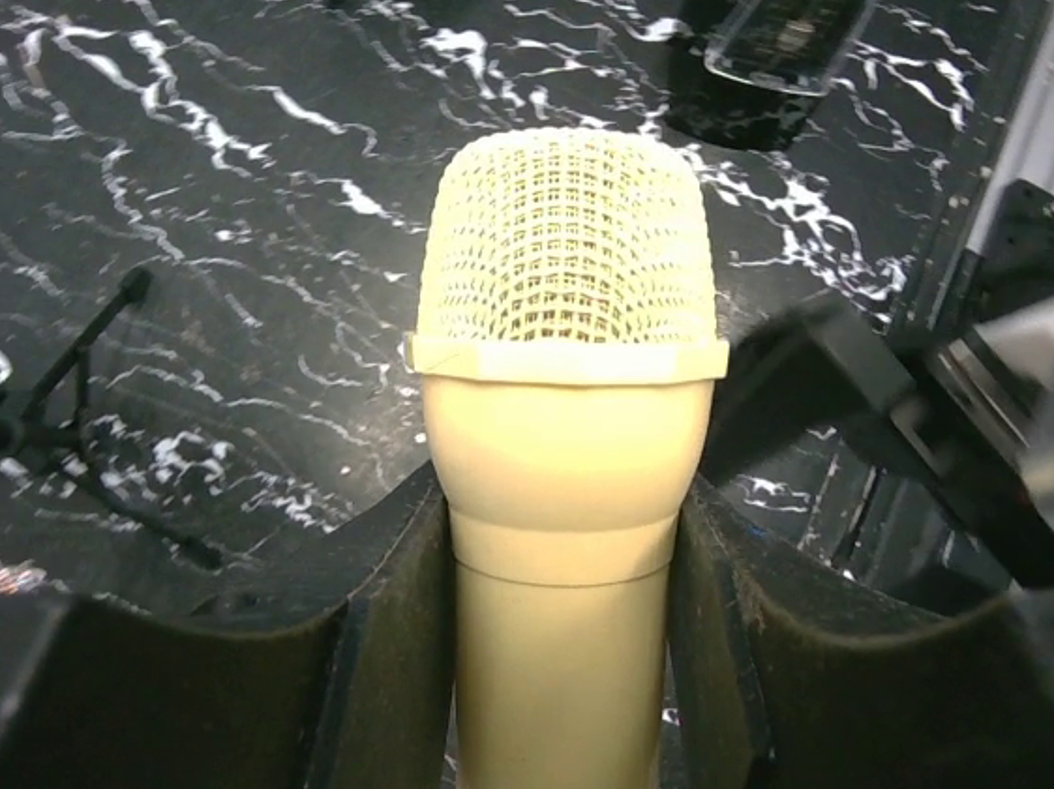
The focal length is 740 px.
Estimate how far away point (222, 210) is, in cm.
45.1
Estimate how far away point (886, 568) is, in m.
0.087
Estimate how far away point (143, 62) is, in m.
0.453
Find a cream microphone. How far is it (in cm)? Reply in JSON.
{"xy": [569, 355], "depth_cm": 9.5}
